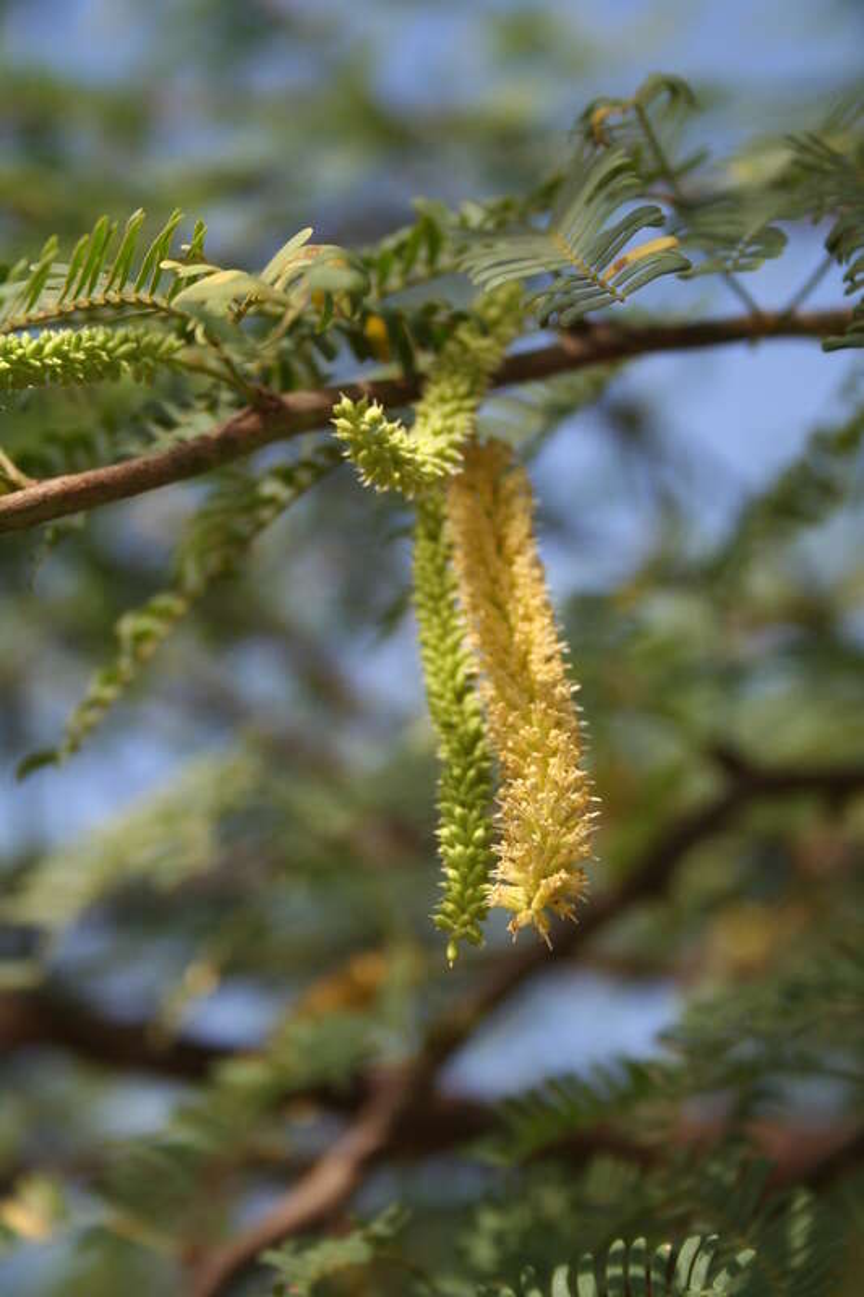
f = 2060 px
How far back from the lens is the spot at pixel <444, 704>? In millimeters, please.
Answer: The depth is 325 millimeters.
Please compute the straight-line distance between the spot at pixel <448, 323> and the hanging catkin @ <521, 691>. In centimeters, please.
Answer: Around 7.3 centimeters.
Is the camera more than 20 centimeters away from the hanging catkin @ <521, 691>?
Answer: Yes
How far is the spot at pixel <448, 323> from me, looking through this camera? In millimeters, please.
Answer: The spot at pixel <448, 323> sits about 353 millimeters away.
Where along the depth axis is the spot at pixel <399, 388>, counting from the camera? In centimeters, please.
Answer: That's 35.8 centimeters.
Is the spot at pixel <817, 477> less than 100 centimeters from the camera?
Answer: Yes
